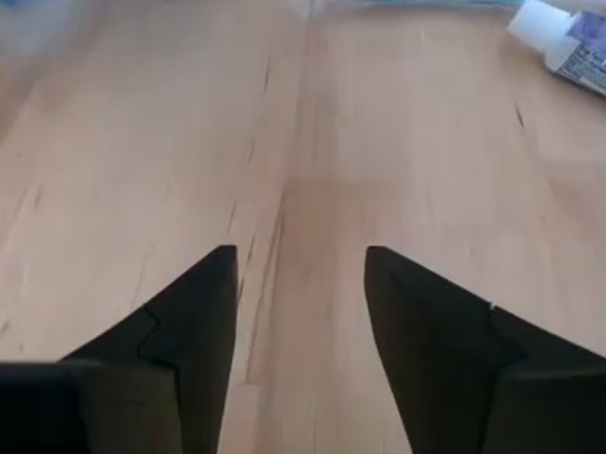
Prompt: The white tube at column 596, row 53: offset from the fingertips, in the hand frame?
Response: 11.8 cm to the right; 4.0 cm up; 9.5 cm forward

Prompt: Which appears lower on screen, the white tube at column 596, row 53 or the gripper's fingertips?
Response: the gripper's fingertips

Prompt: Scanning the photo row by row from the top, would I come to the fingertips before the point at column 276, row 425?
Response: yes

